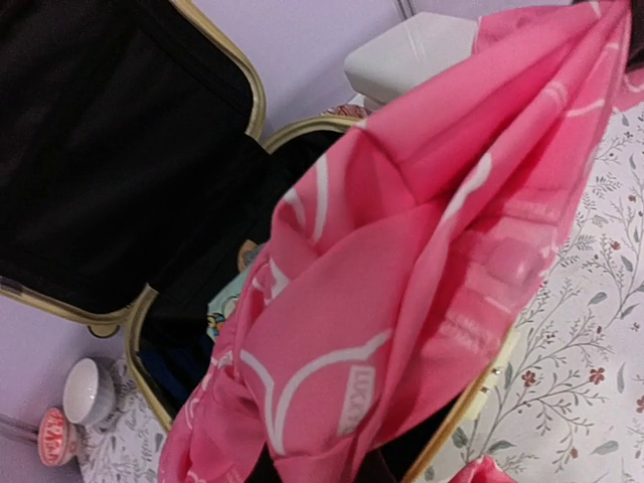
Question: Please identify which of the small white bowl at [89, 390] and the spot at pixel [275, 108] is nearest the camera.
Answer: The small white bowl at [89, 390].

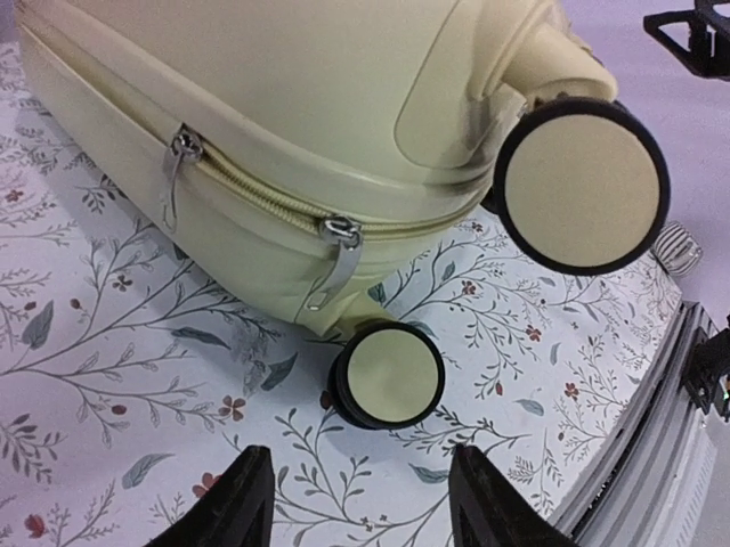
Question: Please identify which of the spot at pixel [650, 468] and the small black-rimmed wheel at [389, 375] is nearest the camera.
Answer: The small black-rimmed wheel at [389, 375].

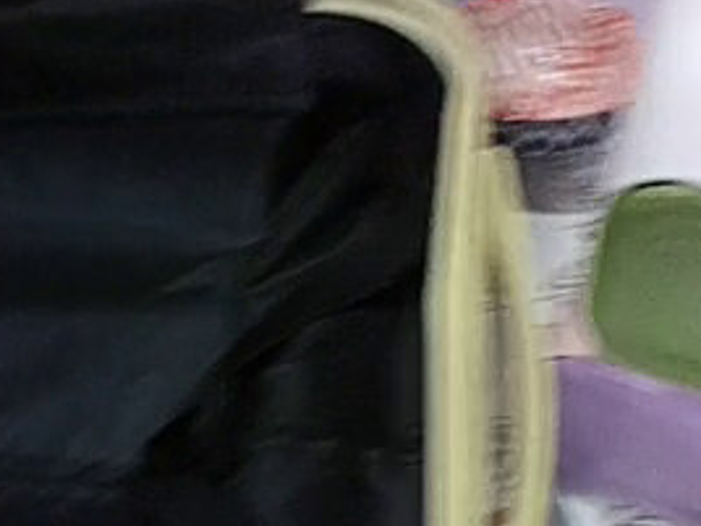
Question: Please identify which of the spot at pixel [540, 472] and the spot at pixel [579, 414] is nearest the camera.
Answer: The spot at pixel [540, 472].

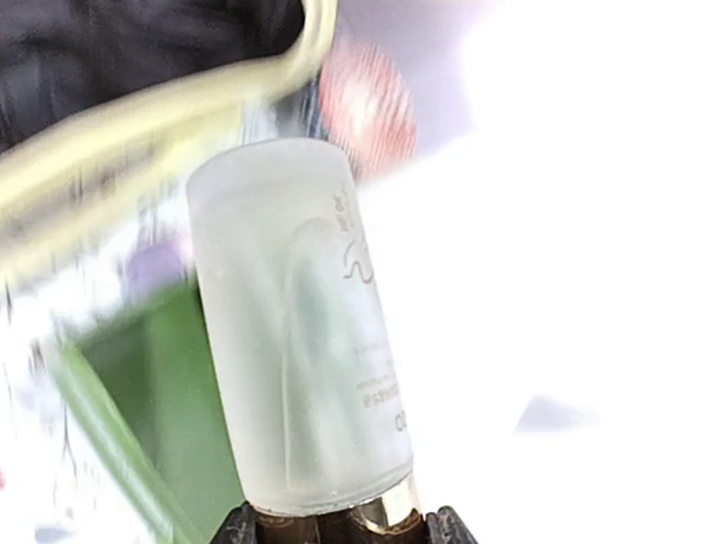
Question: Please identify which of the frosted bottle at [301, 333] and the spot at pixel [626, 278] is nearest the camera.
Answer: The frosted bottle at [301, 333].

